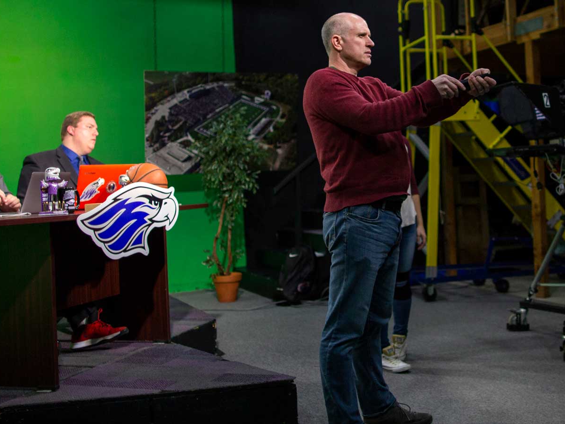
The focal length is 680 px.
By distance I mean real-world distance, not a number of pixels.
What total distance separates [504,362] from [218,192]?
12.9 ft

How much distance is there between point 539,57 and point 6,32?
182 inches

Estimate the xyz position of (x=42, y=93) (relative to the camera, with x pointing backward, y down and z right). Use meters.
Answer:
(-6.45, -1.06, -2.11)

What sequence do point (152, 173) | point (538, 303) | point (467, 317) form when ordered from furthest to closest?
point (467, 317) > point (538, 303) > point (152, 173)

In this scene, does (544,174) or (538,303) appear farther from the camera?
(544,174)

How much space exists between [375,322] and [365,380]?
217 mm

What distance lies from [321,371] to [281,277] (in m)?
3.54

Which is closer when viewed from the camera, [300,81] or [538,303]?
[538,303]

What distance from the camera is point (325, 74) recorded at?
2230 millimetres

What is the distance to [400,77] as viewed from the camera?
21.4 feet

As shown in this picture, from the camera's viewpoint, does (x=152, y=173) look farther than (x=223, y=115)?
No

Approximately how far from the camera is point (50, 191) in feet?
10.4

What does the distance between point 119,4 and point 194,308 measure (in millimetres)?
3528

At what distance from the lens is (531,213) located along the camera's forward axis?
5848 millimetres

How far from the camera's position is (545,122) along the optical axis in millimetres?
3873

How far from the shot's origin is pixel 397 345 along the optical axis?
3582 mm

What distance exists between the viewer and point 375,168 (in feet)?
7.37

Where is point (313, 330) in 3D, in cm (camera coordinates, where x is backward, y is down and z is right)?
(-468, 81, 21)

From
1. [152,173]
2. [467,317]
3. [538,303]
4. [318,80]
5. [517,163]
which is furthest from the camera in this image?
[517,163]

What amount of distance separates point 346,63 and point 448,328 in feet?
8.70

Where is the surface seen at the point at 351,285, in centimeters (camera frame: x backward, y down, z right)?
(-226, 24, 23)

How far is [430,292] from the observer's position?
5.54m

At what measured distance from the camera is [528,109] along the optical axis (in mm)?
3943
